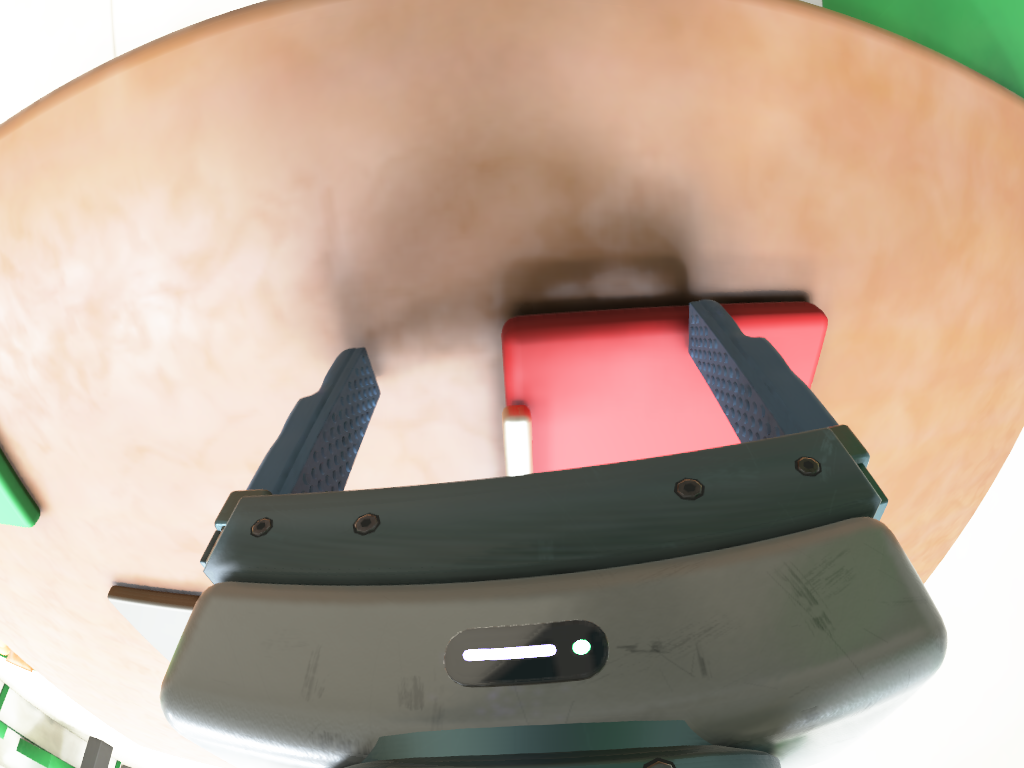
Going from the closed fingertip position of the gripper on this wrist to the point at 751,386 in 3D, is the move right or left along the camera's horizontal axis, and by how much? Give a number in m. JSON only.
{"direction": "right", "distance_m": 0.053}

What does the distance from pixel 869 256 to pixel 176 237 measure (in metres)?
0.276

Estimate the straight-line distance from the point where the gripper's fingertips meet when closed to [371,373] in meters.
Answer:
0.055

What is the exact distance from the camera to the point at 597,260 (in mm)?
162

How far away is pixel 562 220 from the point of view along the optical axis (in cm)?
15.4

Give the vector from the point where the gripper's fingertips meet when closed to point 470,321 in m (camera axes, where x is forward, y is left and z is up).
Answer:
(0.008, 0.020, 0.010)

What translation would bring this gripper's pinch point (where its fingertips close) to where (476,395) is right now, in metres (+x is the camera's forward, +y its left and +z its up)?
(0.024, 0.019, -0.016)

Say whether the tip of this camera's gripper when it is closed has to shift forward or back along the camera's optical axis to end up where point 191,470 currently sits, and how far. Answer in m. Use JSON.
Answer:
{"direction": "forward", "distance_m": 0.034}

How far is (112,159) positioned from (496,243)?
14.8 centimetres

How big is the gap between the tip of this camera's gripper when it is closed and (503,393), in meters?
0.031

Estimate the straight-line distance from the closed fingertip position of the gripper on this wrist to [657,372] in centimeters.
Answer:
4.6

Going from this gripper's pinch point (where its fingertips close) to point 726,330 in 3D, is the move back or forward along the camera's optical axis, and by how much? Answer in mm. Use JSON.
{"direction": "back", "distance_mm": 30}

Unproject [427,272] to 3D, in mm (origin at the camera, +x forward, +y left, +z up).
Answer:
(160, 28, 37)

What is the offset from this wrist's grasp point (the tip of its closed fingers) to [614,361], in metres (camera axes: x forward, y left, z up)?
(0.000, -0.029, -0.004)

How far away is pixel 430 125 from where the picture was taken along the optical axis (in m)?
0.134

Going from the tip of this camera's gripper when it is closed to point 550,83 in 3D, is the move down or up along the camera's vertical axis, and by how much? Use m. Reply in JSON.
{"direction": "up", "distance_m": 0.080}

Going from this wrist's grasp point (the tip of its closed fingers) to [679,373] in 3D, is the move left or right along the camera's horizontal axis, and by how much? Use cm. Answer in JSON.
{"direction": "right", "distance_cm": 5.4}

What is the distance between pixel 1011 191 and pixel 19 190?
1.547ft

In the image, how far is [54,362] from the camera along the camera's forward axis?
0.522ft

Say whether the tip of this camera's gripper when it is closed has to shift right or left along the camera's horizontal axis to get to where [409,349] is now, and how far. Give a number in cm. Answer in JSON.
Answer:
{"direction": "left", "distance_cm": 4.3}
